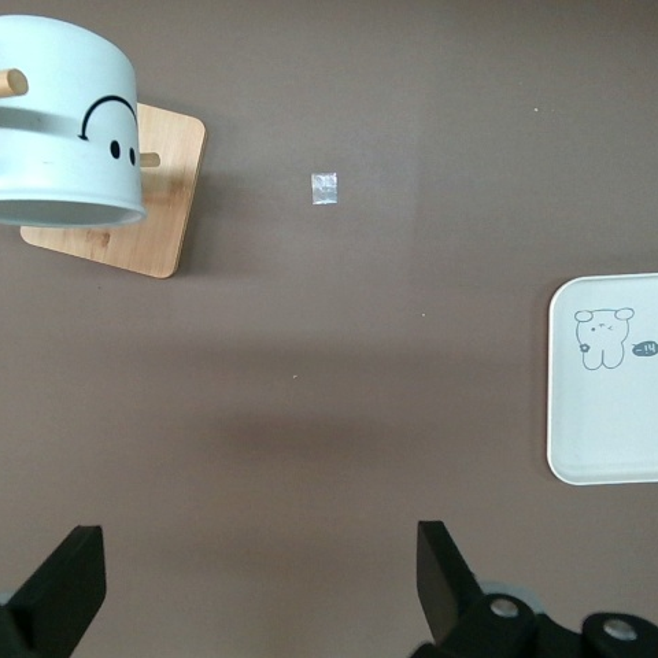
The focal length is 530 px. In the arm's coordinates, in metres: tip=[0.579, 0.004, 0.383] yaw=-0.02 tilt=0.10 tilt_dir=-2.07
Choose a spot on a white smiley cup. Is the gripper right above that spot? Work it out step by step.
White smiley cup: pixel (48, 156)
Going straight down, the gripper lands at: (304, 330)
Error right in the picture ≈ -0.108 m
Error up in the picture ≈ 0.131 m
Picture right, in the arm's axes = (cos(yaw), sin(yaw)) = (cos(-0.02), sin(-0.02)) = (1.000, -0.020)
Picture up, in the arm's axes = (-sin(yaw), cos(yaw)) = (0.020, 1.000)
Move = error right × picture right + error up × picture up = -0.108 × (1.000, -0.020) + 0.131 × (0.020, 1.000) = (-0.105, 0.133) m
New position = tip + move = (0.579, 0.004) + (-0.105, 0.133) = (0.474, 0.137) m
Distance to move = √((-0.105)² + 0.133²) = 0.169 m
Lined up (within 0.02 m)? 0.169 ≥ 0.02, so no
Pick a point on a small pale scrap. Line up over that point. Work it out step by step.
Small pale scrap: pixel (325, 192)
Going straight down, the gripper lands at: (304, 330)
Error right in the picture ≈ 0.022 m
Error up in the picture ≈ 0.138 m
Picture right, in the arm's axes = (cos(yaw), sin(yaw)) = (cos(-0.02), sin(-0.02)) = (1.000, -0.020)
Picture up, in the arm's axes = (-sin(yaw), cos(yaw)) = (0.020, 1.000)
Move = error right × picture right + error up × picture up = 0.022 × (1.000, -0.020) + 0.138 × (0.020, 1.000) = (0.025, 0.138) m
New position = tip + move = (0.579, 0.004) + (0.025, 0.138) = (0.604, 0.142) m
Distance to move = √(0.025² + 0.138²) = 0.140 m
Lined up already (within 0.02 m)? 0.140 ≥ 0.02, so no
